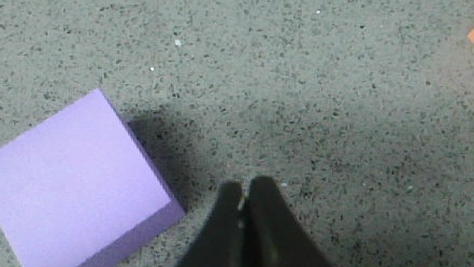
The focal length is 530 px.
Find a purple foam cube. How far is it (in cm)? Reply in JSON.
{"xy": [76, 196], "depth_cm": 21.6}
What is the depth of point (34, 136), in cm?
22.3
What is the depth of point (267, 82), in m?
0.296
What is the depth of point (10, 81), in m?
0.294
